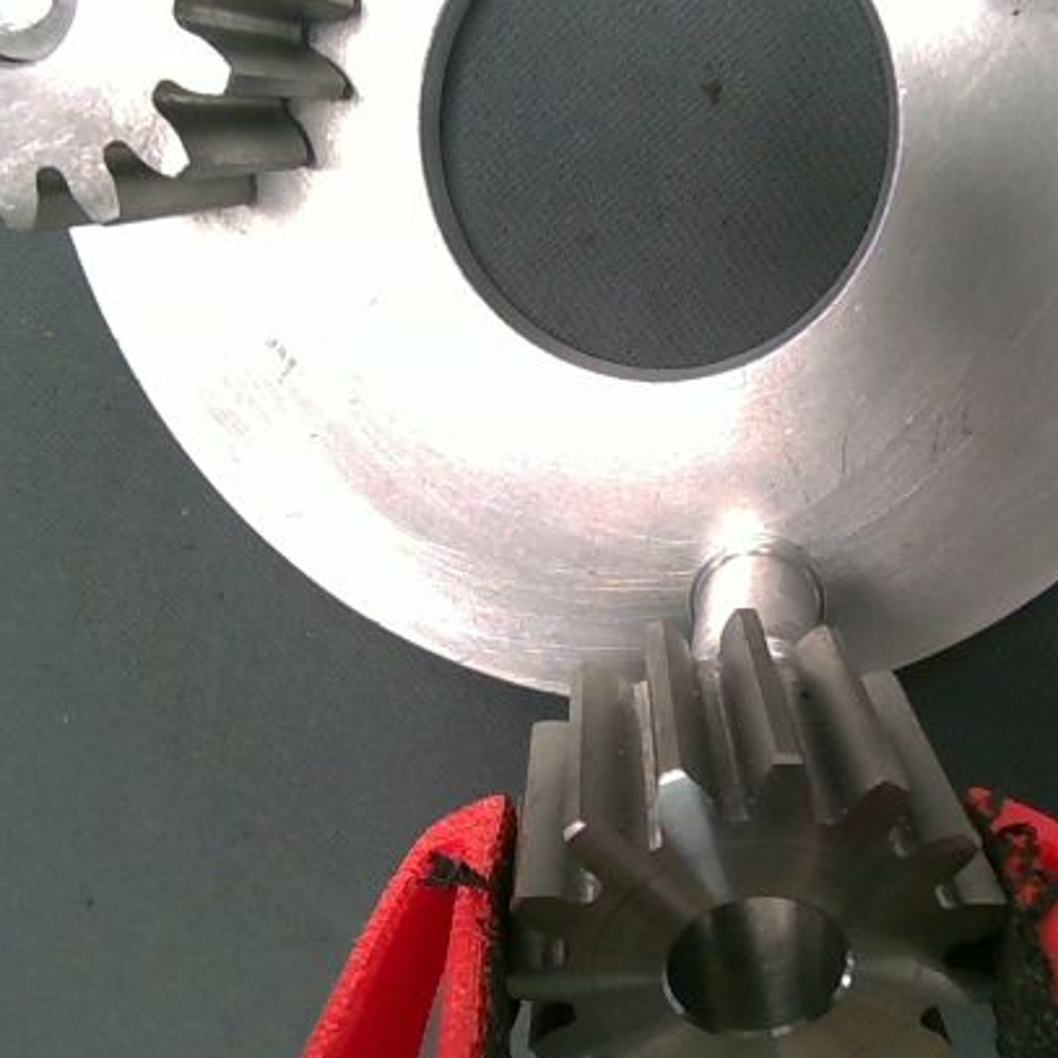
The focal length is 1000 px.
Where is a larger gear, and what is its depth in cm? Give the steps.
Pixel: (752, 890)
Endpoints: (519, 864), (994, 878)
Span in pixels = √((994 − 519)² + (878 − 864)²) = 475 px
True span ≈ 3.9 cm
Distance = focal length × true span ÷ span in pixels = 1000 × 3.9 ÷ 475 = 8.2 cm
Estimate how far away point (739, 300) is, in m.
0.122
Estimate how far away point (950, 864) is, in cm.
7.9
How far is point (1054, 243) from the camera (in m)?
0.112
